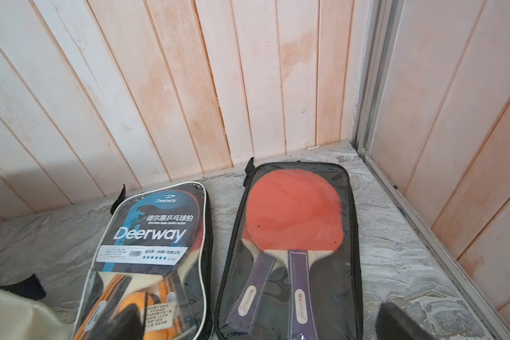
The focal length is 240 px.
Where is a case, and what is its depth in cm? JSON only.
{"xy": [289, 317], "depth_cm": 27.8}
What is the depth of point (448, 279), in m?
0.307
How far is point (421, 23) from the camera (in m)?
0.342
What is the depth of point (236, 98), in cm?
44.7
